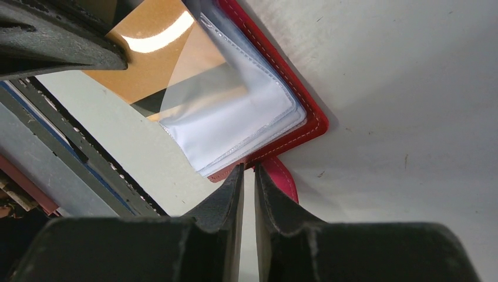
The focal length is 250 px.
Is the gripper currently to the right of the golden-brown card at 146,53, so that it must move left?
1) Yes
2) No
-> 1) Yes
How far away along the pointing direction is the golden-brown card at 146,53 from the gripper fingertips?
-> 2.4 centimetres.
